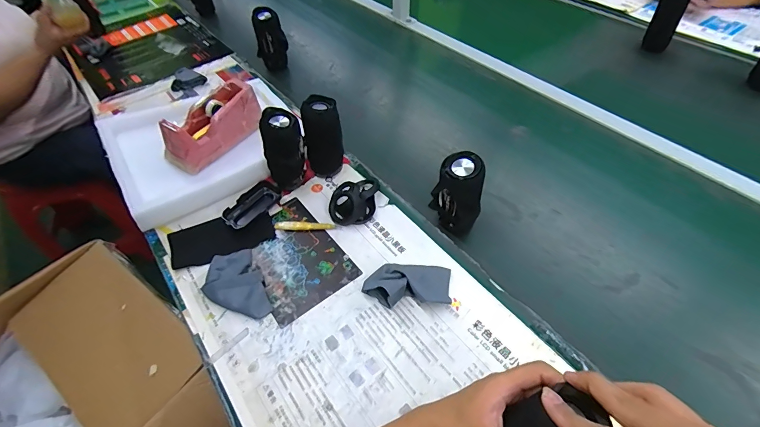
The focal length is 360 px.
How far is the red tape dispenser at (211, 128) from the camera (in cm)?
71.6
